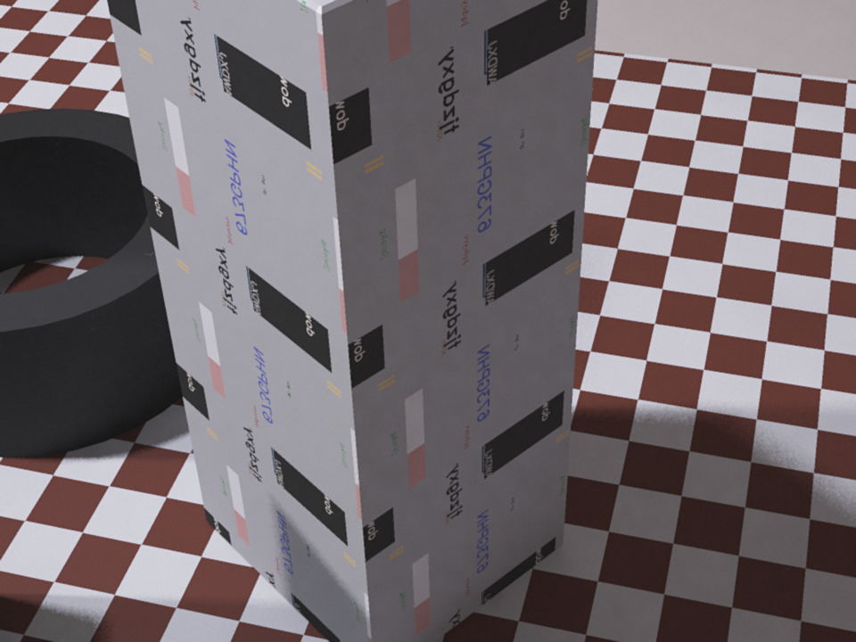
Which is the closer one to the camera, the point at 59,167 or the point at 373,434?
the point at 373,434

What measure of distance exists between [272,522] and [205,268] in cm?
7.4

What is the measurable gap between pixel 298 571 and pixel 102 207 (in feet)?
0.538

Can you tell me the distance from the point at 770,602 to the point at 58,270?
0.824 ft

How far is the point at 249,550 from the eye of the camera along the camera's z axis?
1.213ft

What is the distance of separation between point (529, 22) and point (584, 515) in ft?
0.547

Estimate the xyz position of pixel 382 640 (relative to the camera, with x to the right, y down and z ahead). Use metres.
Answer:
(-0.011, 0.076, 0.336)

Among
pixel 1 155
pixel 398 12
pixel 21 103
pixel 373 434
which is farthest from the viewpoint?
pixel 21 103

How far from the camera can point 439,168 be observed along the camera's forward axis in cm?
26.3

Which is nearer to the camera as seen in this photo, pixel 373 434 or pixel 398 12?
pixel 398 12

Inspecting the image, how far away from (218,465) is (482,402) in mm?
80

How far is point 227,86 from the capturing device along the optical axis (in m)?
0.259

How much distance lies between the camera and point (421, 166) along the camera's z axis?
0.849 ft

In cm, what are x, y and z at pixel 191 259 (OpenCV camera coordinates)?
(-5.2, -1.3, 30.9)

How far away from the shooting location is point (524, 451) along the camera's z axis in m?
0.338

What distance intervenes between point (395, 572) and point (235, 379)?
2.25 inches

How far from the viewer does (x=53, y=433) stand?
40.1 centimetres

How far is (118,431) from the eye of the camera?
1.346 feet

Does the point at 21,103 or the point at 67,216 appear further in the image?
the point at 21,103

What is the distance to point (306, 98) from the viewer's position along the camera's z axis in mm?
239

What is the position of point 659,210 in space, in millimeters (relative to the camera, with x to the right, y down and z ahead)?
(79, -38, 486)

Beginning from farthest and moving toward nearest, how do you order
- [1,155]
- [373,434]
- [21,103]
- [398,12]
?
[21,103], [1,155], [373,434], [398,12]

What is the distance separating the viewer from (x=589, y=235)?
0.477 m
